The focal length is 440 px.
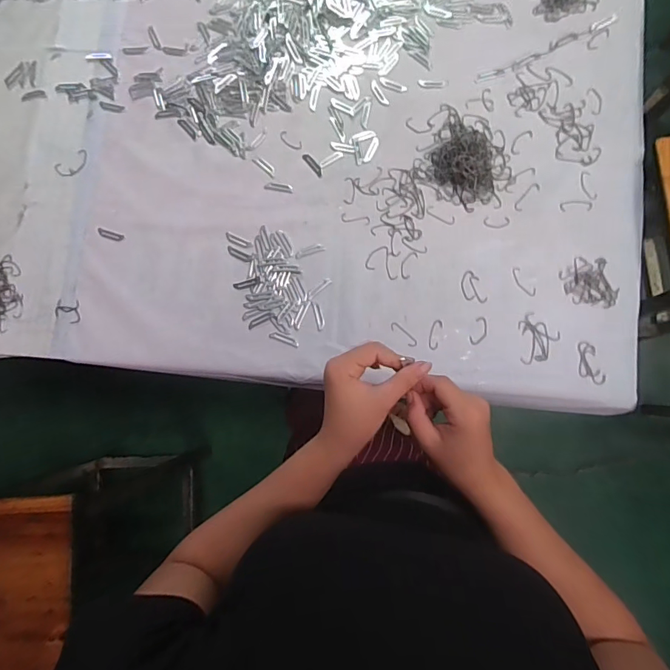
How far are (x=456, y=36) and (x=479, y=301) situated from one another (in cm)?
38.8

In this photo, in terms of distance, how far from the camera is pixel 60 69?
665 millimetres

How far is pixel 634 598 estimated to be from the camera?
1498mm

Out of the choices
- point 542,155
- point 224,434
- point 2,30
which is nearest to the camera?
point 542,155

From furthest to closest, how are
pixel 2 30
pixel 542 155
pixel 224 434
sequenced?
pixel 224 434, pixel 2 30, pixel 542 155

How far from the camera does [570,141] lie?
1.972ft

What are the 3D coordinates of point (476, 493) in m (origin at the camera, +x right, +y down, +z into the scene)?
(0.122, 0.136, 0.380)

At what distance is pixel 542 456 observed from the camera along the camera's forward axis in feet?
4.866

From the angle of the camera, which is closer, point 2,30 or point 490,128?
point 490,128

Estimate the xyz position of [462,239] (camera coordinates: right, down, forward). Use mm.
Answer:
(171, -129, 595)

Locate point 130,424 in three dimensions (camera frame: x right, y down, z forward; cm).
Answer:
(-66.4, 29.1, 143.7)

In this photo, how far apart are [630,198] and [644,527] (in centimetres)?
133.9

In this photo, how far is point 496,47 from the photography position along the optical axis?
0.625 meters

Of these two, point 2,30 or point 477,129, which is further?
point 2,30

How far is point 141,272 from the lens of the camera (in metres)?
0.616

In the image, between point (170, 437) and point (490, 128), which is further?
point (170, 437)

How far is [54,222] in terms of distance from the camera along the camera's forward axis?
0.633 meters

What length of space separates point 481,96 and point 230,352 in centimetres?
49.9

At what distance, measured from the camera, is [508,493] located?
38.4 centimetres

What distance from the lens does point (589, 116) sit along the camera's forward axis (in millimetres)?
602

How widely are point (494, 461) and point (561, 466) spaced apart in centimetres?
129.9

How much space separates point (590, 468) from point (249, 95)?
59.08 inches

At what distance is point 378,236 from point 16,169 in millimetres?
539
